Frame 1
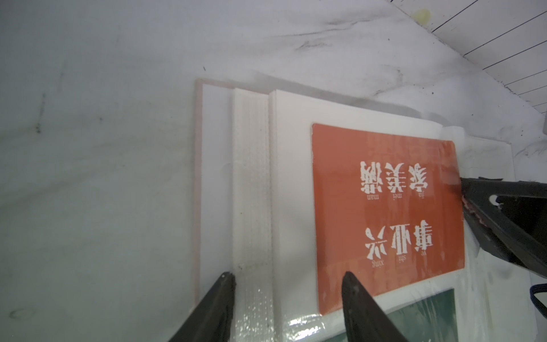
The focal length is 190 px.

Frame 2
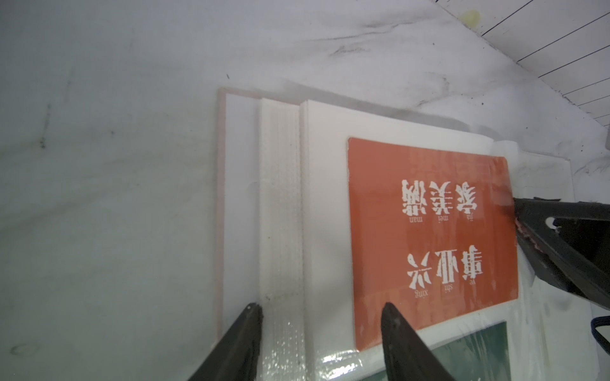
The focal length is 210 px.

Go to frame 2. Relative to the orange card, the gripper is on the left.
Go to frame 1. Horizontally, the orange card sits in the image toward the right.
